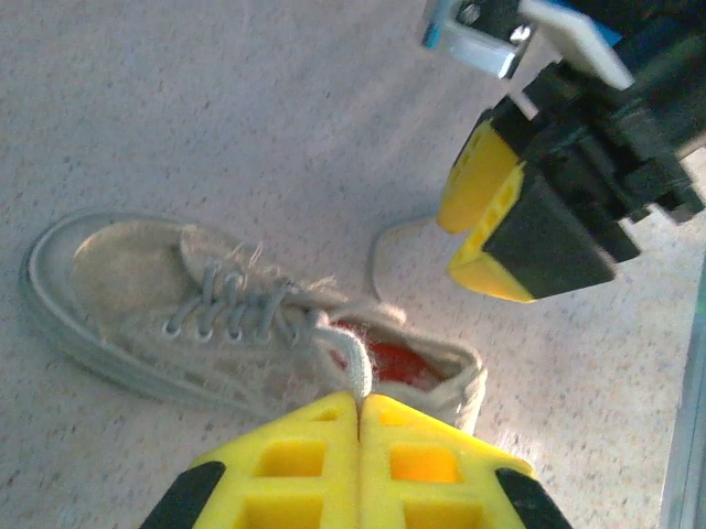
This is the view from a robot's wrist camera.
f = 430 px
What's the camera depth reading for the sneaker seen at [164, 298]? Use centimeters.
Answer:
Estimated at 22.8 cm.
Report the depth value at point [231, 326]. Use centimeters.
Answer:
Roughly 20.4 cm from the viewpoint.
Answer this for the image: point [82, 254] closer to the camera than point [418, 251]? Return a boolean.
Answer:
True
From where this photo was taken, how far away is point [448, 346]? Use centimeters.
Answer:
20.4 cm, roughly.
